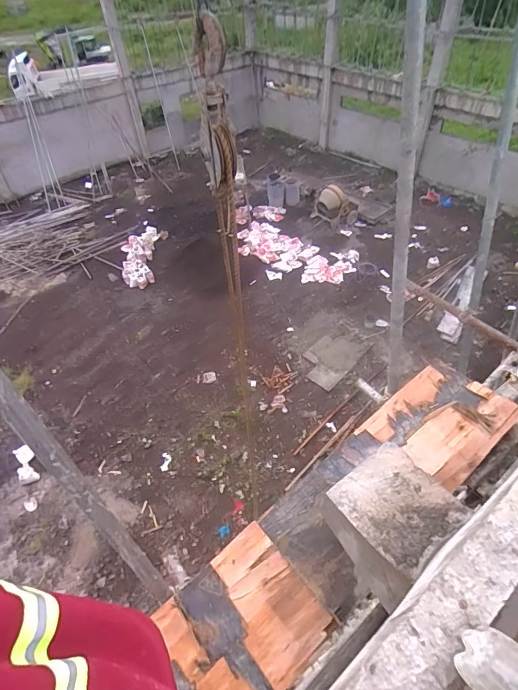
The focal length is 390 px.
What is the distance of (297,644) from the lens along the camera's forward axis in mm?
1143

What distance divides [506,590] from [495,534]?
9.0 centimetres

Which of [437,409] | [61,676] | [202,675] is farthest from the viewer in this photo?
[437,409]

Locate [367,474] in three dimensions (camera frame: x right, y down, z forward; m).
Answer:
(0.304, 0.362, 1.097)

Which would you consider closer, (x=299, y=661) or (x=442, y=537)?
(x=442, y=537)

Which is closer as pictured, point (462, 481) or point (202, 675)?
point (202, 675)

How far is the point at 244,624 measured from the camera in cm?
117.8

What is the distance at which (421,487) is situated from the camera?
1.062m

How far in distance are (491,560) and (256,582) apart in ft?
2.591

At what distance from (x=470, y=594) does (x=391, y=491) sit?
41.4 cm

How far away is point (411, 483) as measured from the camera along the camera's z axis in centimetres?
107.4

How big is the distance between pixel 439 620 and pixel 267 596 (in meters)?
0.728

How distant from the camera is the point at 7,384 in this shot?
686 mm

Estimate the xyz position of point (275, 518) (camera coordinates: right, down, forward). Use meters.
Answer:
(0.059, 0.601, 1.361)

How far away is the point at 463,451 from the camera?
57.76 inches

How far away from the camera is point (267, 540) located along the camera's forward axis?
1.316 m

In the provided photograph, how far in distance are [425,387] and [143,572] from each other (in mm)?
1256

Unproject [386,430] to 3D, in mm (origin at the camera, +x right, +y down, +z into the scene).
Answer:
(509, 344, 1574)

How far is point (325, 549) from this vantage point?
4.215ft

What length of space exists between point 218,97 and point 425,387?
1.370m

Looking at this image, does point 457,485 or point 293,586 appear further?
point 457,485

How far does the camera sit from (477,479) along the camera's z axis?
1451 mm

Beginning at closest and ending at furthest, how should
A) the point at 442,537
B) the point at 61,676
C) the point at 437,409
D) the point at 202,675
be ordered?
the point at 61,676
the point at 442,537
the point at 202,675
the point at 437,409
